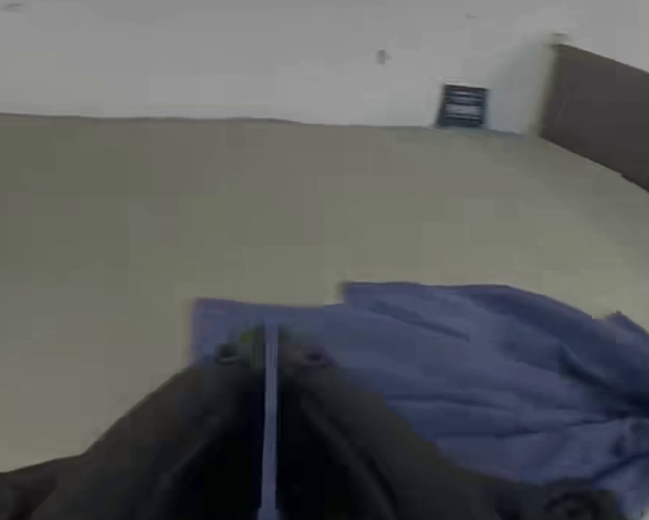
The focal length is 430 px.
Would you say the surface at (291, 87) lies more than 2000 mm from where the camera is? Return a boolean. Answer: false
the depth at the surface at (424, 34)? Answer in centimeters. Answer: Approximately 106.3 cm.
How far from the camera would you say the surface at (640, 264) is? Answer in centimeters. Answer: The surface at (640, 264) sits about 66.7 cm away.
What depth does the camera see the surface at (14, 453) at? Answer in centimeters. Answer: 27.5 cm or so.
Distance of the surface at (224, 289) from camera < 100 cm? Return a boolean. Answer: true
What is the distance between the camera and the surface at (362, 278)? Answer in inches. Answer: Around 22.0 in.
